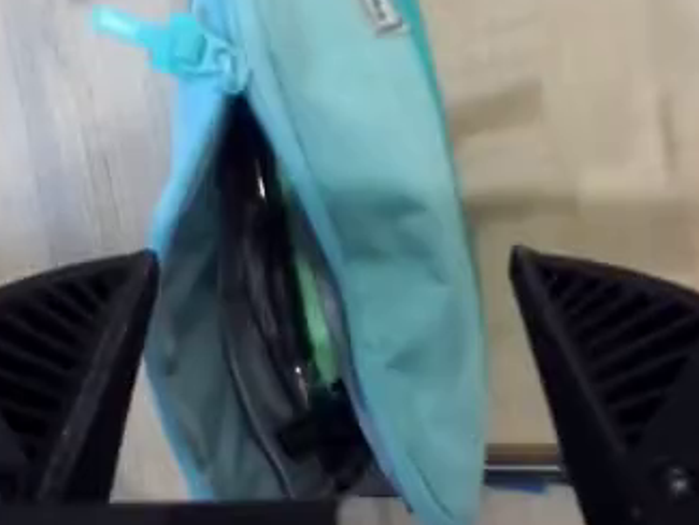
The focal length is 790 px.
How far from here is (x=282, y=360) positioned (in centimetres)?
28.0

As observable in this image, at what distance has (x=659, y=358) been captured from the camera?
0.166 metres

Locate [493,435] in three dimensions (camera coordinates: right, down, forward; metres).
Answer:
(0.058, 0.069, 0.325)

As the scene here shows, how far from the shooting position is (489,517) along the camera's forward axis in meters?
0.330

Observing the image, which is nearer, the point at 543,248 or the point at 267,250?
the point at 267,250

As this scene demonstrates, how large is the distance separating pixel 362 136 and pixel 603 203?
12.0 centimetres

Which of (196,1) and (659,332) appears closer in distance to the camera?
(659,332)

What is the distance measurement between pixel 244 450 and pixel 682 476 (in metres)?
0.159

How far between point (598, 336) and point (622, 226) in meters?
0.152

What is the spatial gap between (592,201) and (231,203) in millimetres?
142

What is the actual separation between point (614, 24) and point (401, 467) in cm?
18.4

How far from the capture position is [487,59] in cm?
30.2

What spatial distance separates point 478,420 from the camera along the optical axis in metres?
0.258

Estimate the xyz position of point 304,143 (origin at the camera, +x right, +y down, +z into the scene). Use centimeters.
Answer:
(-1.3, -3.4, 22.3)

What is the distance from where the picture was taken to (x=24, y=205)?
319 millimetres

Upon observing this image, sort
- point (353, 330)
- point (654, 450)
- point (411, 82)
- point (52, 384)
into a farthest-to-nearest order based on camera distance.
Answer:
point (411, 82), point (353, 330), point (52, 384), point (654, 450)

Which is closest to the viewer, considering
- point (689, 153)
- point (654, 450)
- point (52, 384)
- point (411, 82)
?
point (654, 450)

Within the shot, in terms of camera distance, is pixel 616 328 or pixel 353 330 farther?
pixel 353 330

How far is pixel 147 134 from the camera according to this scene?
12.30 inches

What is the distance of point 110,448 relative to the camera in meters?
0.168

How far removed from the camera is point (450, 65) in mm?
303

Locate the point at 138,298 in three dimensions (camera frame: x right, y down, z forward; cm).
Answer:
(-4.8, 0.8, 17.9)

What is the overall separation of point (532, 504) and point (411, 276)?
13.7 centimetres
